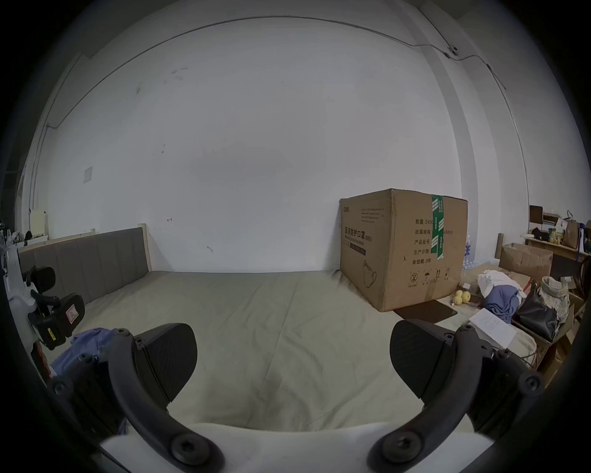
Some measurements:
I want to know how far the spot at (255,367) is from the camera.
0.375 metres.
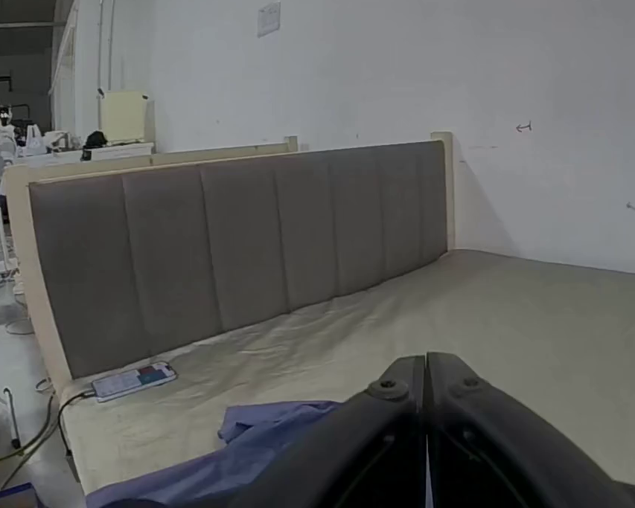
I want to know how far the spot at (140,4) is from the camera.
3.804 metres.
